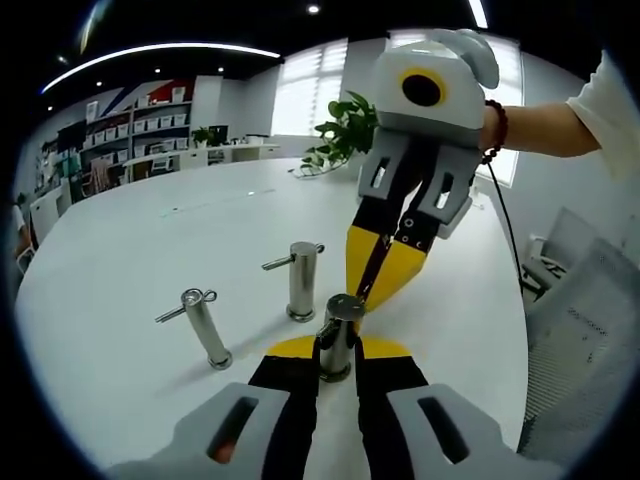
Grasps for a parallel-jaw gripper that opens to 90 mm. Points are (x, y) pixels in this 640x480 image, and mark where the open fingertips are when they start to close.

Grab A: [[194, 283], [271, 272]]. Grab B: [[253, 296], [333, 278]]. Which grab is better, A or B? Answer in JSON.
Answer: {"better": "B", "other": "misses"}

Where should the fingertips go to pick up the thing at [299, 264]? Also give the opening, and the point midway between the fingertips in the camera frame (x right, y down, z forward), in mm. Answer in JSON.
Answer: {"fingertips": [[240, 284], [349, 282]], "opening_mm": 85, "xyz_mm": [-30, 31, 157]}

